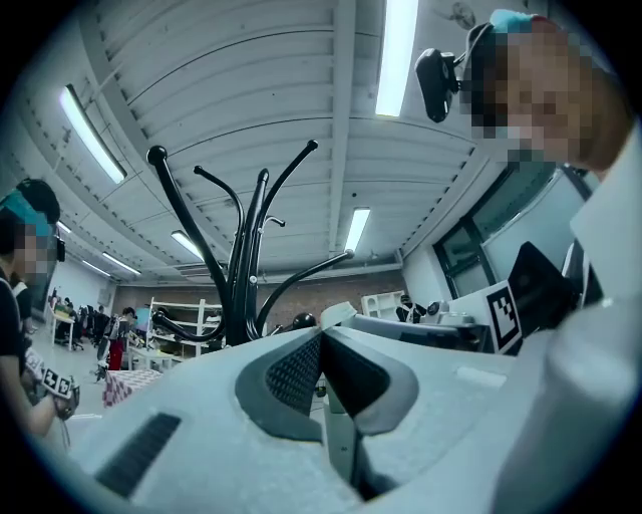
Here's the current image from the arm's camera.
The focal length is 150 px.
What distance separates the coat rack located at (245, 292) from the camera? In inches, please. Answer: 8.0 in
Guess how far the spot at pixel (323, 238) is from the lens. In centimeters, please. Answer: 282.7 cm
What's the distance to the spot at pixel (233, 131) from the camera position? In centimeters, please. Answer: 104.2 cm
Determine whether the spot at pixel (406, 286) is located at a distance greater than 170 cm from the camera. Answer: yes
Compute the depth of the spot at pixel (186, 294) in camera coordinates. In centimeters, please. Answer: 343.6 cm
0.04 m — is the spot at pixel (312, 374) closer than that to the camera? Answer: no
